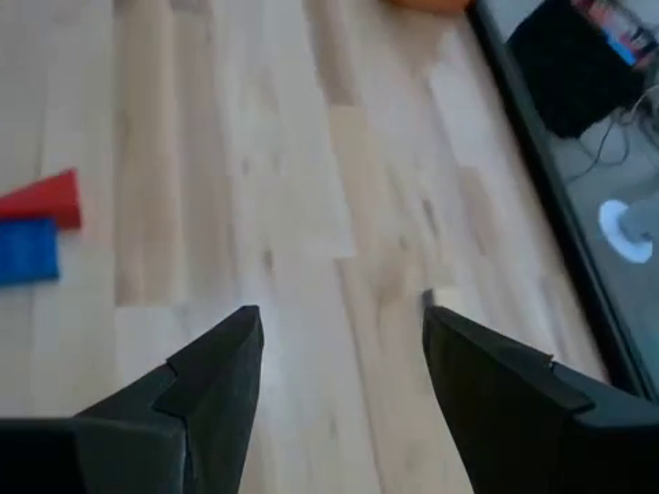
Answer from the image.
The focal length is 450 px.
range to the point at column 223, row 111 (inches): 13.9
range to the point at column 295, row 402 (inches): 11.3
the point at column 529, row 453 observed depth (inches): 2.8
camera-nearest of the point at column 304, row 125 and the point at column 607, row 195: point at column 304, row 125
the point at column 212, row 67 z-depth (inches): 14.4
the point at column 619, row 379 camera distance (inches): 15.9
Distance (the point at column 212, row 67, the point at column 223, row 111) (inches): 1.8
